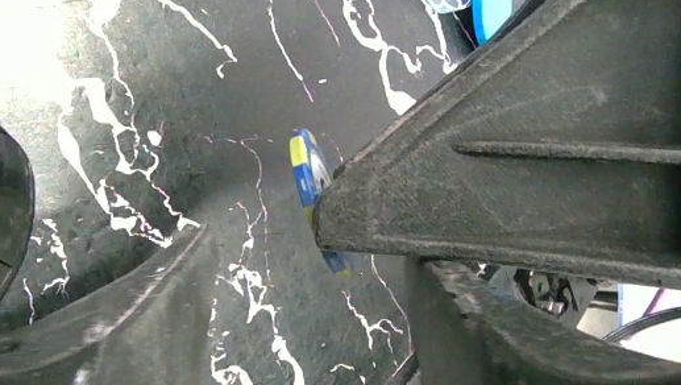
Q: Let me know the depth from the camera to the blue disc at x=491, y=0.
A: Close to 31 cm.
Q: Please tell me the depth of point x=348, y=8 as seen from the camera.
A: 24 cm, roughly.
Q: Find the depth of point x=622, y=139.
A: I'd say 11 cm.
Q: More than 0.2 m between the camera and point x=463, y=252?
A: No.
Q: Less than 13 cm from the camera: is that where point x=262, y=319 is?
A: No.
